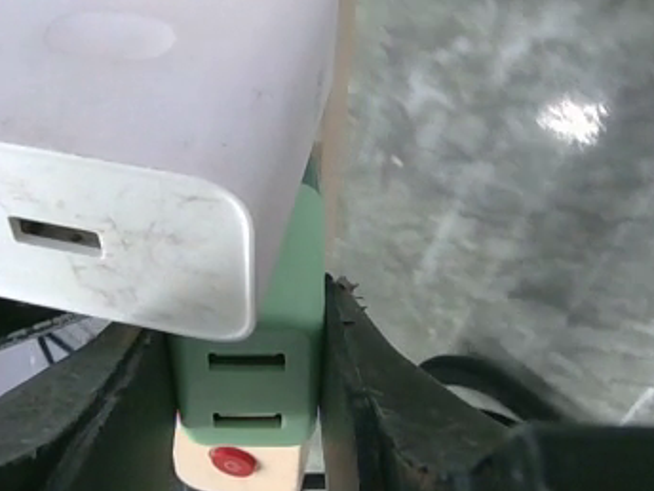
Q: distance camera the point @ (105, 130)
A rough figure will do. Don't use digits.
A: eighty-nine millimetres
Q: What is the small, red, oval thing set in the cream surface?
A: It looks like a button or switch.
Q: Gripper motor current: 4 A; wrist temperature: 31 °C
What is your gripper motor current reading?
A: 4 A
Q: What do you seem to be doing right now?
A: Gripping a slotted green and cream object
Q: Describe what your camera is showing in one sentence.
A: Dark gripper fingers are around a green and cream object with slots and a red button, with a pale casing at the upper left and a shiny, mottled grey floor to the right.
